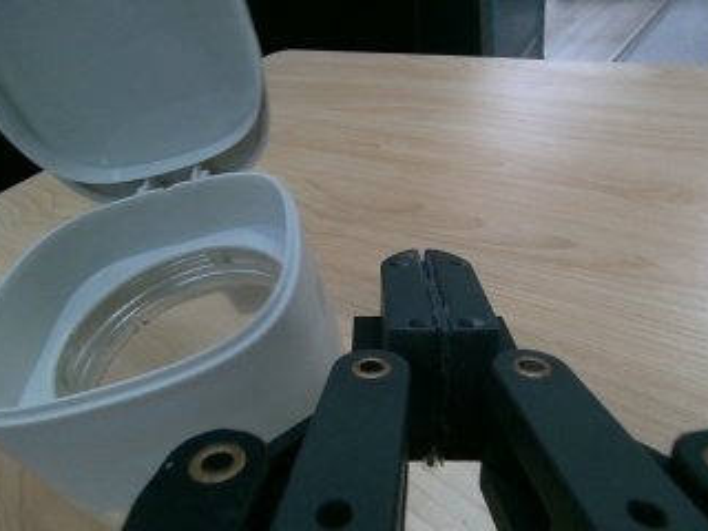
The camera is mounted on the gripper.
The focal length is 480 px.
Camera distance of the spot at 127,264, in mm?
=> It's 160 mm away.
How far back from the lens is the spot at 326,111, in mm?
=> Close to 440 mm.
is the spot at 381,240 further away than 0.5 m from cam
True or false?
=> False.
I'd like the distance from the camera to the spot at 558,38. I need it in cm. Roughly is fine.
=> Roughly 221 cm.
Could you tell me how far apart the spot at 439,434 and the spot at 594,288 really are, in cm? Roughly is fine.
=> I'd say 16 cm.
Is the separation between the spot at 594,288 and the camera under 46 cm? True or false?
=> True.
